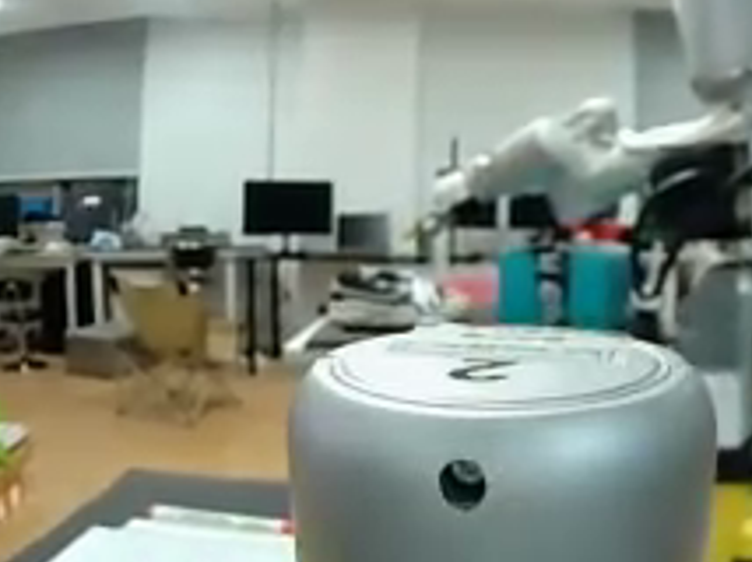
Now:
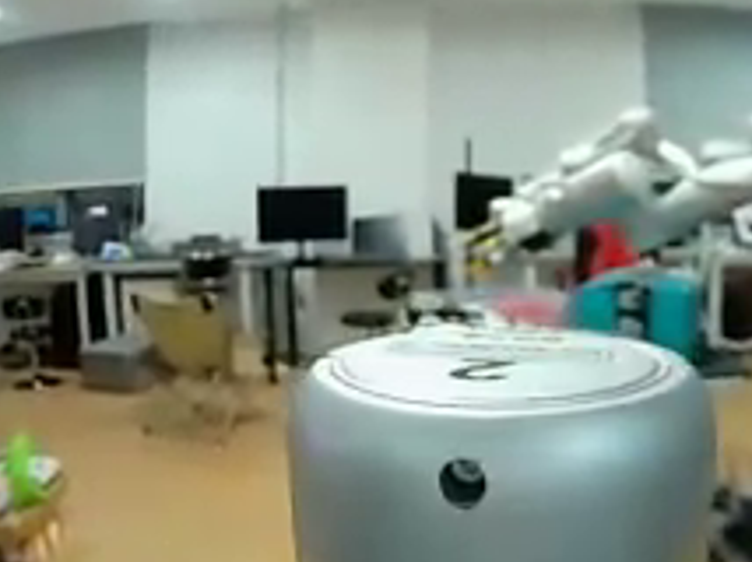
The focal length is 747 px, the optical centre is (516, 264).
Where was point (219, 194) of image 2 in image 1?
[210, 188]
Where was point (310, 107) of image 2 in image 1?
[300, 103]
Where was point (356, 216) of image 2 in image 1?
[342, 211]
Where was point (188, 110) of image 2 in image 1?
[181, 105]
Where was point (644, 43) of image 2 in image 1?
[634, 48]
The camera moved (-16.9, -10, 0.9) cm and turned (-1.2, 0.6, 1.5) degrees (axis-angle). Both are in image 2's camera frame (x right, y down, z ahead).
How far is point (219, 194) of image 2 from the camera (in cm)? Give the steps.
Match in image 1: (210, 188)
Lens distortion: too large to triangulate
Depth by eye ≈ 476.6 cm
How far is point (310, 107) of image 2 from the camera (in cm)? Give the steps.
Match in image 1: (300, 103)
Lens distortion: too large to triangulate
Depth by eye ≈ 466.6 cm
